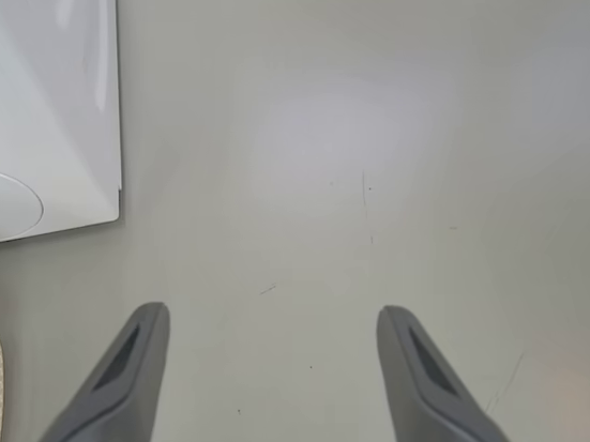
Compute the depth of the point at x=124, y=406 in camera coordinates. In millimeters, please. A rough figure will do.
72
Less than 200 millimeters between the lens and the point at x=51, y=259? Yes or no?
no
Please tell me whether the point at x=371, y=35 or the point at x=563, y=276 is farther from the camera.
point at x=371, y=35
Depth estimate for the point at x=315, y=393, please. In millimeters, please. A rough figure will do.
406
